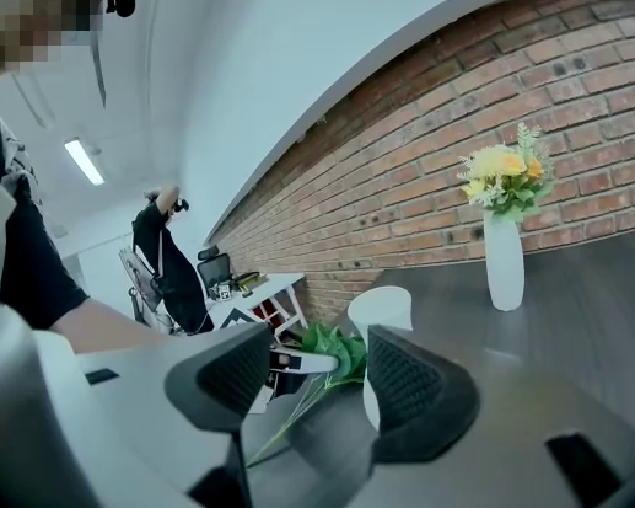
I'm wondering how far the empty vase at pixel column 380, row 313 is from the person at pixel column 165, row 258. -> About 49.8 inches
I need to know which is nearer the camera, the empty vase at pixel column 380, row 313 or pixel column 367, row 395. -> The empty vase at pixel column 380, row 313
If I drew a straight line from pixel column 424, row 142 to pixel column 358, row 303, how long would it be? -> About 21.7 inches
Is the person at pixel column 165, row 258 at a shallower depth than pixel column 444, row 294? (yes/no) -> No
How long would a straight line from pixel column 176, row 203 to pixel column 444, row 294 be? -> About 57.0 inches
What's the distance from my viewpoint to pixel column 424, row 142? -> About 17.9 inches
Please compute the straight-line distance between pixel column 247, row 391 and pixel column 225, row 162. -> About 59.3 inches
